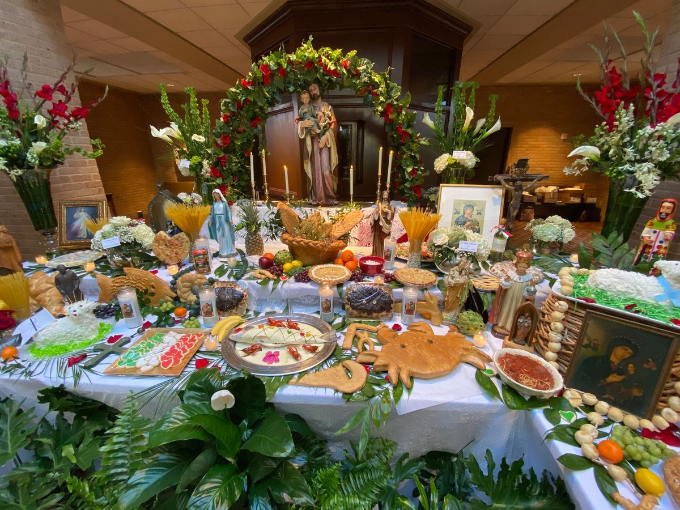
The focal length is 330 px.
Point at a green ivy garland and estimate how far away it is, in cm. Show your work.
Location: (293, 80)
Endpoints: (222, 106), (414, 115)
Span in the image = sqrt((414 - 222)^2 + (115 - 106)^2) = 192 px
Physical span: about 125.8 cm
Distance from the camera = focal length * physical span / span in the image = 330 * 125.8 / 192 = 216.2 cm
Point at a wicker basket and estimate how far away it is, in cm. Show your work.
Location: (312, 249)
Endpoints: (281, 241), (343, 249)
Span in the image = sqrt((343 - 281)^2 + (249 - 241)^2) = 63 px
Physical span: about 33.7 cm
Distance from the camera = focal length * physical span / span in the image = 330 * 33.7 / 63 = 176.5 cm
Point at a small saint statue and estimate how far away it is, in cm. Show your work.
Location: (222, 224)
Endpoints: (216, 189), (228, 254)
Span in the image = sqrt((228 - 216)^2 + (254 - 189)^2) = 66 px
Physical span: about 38.5 cm
Distance from the camera = focal length * physical span / span in the image = 330 * 38.5 / 66 = 192.5 cm
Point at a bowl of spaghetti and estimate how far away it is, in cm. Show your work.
Location: (527, 373)
Endpoints: (493, 356), (560, 389)
Span in the image = sqrt((560 - 493)^2 + (389 - 356)^2) = 75 px
Physical span: about 27.3 cm
Distance from the camera = focal length * physical span / span in the image = 330 * 27.3 / 75 = 120.1 cm
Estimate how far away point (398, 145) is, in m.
2.26
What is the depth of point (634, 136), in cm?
155.5
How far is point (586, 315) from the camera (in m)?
1.16
